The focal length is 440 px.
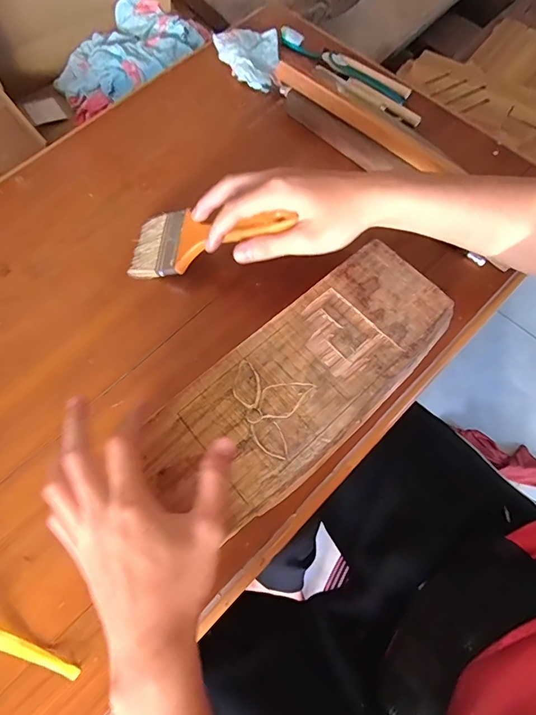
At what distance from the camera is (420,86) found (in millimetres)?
927

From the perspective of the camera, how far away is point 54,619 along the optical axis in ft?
1.140

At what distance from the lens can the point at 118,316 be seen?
0.440 metres

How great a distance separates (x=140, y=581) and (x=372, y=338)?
0.259 meters

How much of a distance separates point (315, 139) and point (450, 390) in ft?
2.640

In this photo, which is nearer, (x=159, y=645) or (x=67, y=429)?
(x=159, y=645)

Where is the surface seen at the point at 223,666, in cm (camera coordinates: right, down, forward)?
(-4.2, 29.2, 41.1)

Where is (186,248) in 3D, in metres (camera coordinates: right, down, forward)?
(-0.080, -0.107, 0.426)

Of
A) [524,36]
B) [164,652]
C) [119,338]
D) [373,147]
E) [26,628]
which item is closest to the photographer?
[164,652]

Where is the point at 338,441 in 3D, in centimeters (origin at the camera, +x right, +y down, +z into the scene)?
(5.8, 6.9, 36.0)

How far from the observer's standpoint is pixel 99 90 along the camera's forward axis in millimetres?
705

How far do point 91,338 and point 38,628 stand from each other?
249 millimetres

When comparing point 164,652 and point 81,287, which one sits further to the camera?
point 81,287

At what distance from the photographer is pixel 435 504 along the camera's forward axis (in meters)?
0.437

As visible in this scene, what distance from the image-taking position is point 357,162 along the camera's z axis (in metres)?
0.497

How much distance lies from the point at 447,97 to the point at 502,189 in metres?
0.666

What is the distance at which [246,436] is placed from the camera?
1.157 feet

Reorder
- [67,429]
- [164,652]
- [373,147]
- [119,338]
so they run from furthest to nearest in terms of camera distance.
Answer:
[373,147], [119,338], [67,429], [164,652]

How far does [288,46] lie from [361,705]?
2.465 ft

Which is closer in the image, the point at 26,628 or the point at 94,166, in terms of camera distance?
the point at 26,628

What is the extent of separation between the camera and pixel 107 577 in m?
0.274

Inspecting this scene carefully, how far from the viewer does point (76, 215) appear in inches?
19.18

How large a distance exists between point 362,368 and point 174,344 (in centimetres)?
18.0
